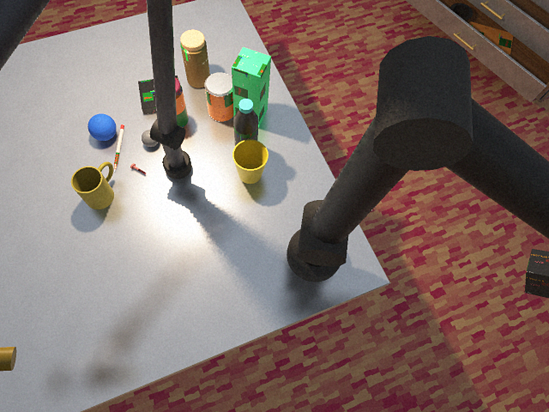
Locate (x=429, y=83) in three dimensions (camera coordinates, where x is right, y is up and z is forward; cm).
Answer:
(14.8, 11.7, 39.9)

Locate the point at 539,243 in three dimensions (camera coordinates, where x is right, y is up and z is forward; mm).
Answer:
(1055, -148, 1675)

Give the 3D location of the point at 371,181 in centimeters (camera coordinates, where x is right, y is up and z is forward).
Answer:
(12.4, 3.2, 53.7)

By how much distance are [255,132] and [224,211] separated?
0.200 metres

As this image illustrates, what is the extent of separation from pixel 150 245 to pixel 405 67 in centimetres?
70.3

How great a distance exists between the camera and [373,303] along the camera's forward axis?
60.42 inches

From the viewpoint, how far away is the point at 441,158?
43.7 cm

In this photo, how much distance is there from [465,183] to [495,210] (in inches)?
6.29

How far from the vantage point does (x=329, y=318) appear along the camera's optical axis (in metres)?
1.503

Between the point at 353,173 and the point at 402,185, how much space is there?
126.5cm

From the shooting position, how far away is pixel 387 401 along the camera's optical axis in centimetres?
140.3

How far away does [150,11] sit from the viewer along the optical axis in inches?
25.62

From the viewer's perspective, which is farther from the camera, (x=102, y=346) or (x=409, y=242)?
(x=409, y=242)

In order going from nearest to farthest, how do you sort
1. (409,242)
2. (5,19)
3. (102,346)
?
(5,19) → (102,346) → (409,242)

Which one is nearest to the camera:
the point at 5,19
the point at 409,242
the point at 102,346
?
the point at 5,19

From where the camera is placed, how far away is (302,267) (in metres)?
0.903

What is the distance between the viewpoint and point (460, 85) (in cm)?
40.7

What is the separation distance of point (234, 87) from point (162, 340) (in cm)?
58.8

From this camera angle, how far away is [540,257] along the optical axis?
862 millimetres

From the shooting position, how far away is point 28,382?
2.652 ft

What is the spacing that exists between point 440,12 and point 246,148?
1441 mm

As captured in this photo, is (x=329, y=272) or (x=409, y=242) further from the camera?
(x=409, y=242)
